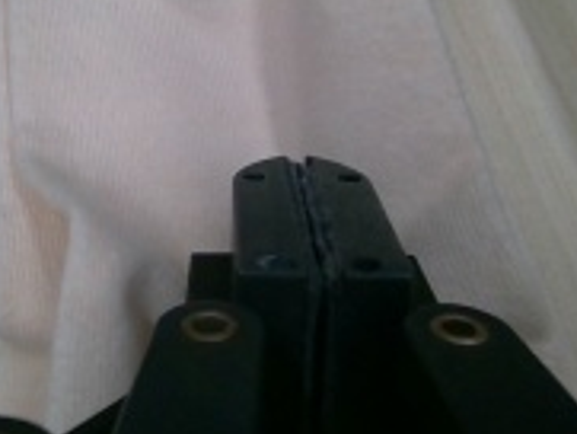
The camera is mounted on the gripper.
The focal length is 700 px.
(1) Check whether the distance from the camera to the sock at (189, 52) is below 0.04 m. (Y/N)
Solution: N
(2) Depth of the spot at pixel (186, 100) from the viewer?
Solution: 0.11 m
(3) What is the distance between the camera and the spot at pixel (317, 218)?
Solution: 0.09 m
